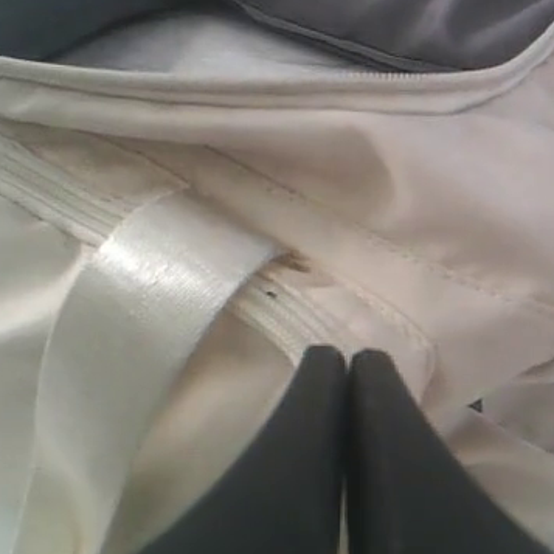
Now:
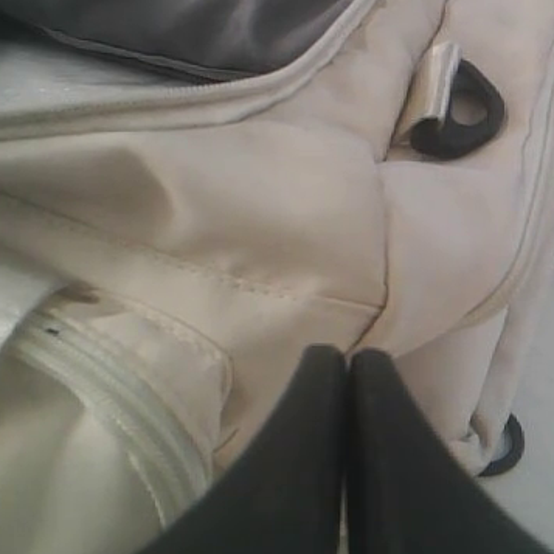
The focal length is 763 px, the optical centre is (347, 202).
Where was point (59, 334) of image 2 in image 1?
[277, 298]
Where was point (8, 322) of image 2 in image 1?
[233, 280]
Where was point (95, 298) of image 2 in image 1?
[306, 268]
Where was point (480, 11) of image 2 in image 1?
out of view
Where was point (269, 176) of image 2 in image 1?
[492, 171]
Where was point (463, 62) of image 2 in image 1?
out of view
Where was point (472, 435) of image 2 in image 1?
out of view
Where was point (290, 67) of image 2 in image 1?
[512, 63]
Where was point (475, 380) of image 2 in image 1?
out of view
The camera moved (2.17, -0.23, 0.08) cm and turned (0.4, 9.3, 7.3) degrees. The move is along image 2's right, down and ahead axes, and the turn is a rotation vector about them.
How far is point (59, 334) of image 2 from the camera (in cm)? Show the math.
In image 1: (277, 298)
Lens distortion: small
Without the rotation = (277, 298) rotated by (-0.4, -9.3, -7.3) degrees = (163, 323)
Parallax in x = 163 - 59 = 104 px
Pixels from centre = 163 - 347 = -184 px
Depth = (focal length * move right - pixels from centre * move ahead) / parallax = (763 * 2.17 - (-184) * 0.08) / 104 = (1655.71 - (-14.72)) / 104 = 1670.43 / 104 = 16.1 cm
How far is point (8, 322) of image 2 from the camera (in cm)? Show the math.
In image 1: (233, 280)
Lens distortion: small
Without the rotation = (233, 280) rotated by (-0.4, -9.3, -7.3) degrees = (114, 311)
Parallax in x = 114 - 8 = 106 px
Pixels from centre = 114 - 347 = -233 px
Depth = (focal length * move right - pixels from centre * move ahead) / parallax = (763 * 2.17 - (-233) * 0.08) / 106 = (1655.71 - (-18.64)) / 106 = 1674.35 / 106 = 15.8 cm
